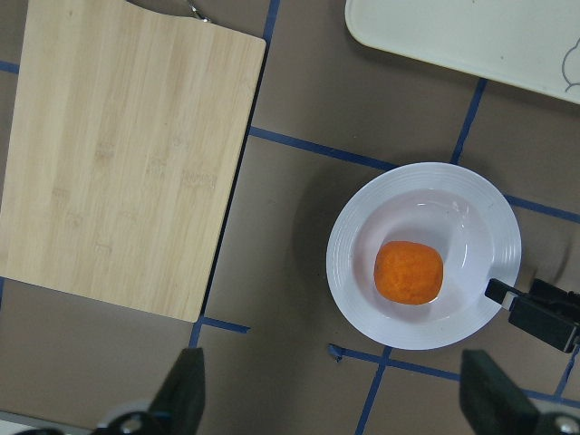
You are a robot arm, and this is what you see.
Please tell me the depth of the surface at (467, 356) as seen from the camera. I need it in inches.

5.7

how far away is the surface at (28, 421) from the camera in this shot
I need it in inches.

21.4

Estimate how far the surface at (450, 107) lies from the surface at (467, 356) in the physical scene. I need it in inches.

15.3

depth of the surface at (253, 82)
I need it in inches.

17.7

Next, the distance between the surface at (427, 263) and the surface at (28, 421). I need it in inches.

21.4

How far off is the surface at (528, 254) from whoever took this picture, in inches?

20.3

